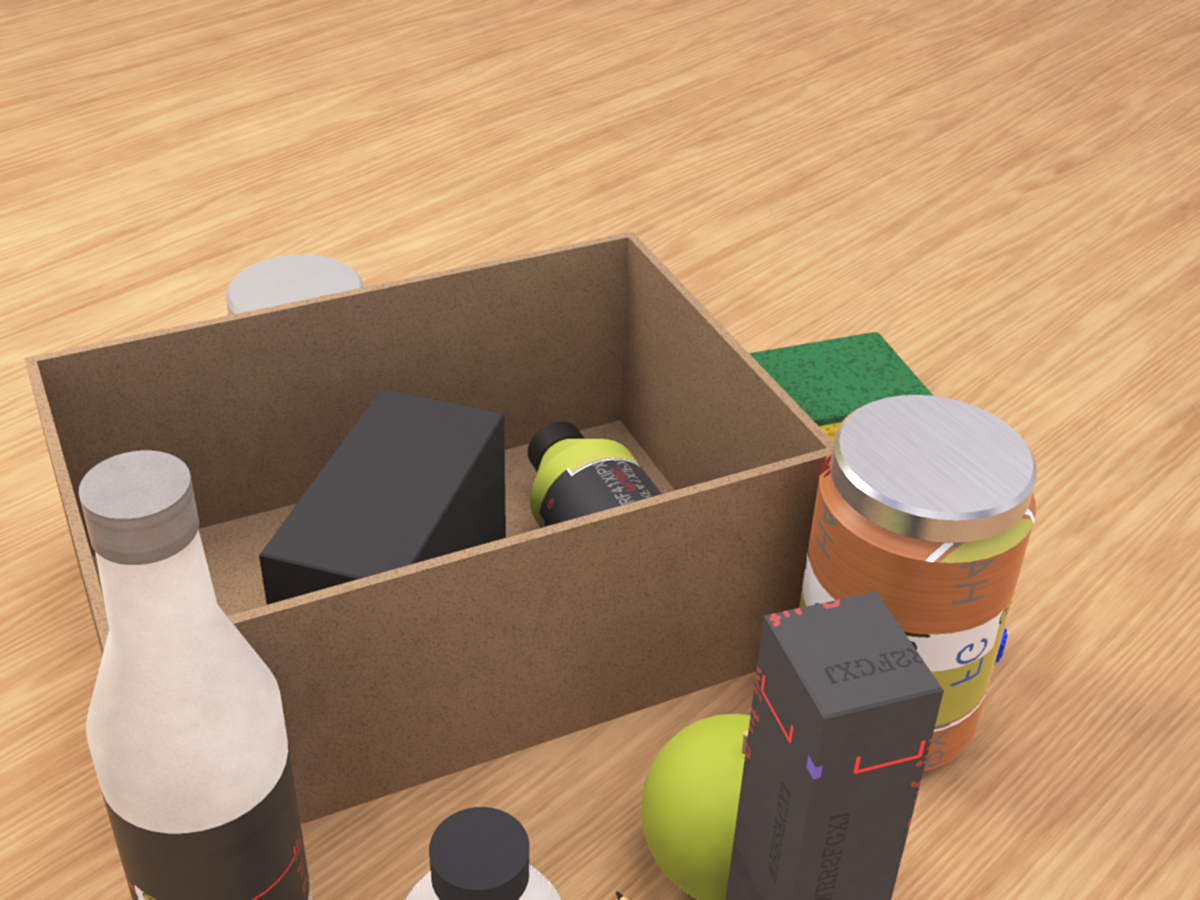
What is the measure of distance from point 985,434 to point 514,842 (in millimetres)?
257

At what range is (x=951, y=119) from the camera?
1146 mm

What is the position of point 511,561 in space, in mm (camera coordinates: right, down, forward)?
(-34, 43, 560)

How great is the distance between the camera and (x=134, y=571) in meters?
0.405

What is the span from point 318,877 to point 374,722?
6.5cm

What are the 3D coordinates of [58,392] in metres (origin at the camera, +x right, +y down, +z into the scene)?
(-0.244, -0.026, 0.656)

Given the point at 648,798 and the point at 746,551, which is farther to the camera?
the point at 746,551

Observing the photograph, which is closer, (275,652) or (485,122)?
(275,652)

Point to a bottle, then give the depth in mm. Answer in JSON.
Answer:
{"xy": [183, 705], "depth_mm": 431}

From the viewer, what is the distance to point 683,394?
2.390 ft

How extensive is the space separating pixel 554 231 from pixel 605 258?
25.0 centimetres

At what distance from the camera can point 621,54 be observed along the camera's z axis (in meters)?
1.229

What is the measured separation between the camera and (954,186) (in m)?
1.056

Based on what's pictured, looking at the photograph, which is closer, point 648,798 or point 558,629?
point 648,798

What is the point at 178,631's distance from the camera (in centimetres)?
42.2

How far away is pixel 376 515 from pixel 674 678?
151 mm

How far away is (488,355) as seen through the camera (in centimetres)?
74.9

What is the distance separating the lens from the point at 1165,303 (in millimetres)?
936
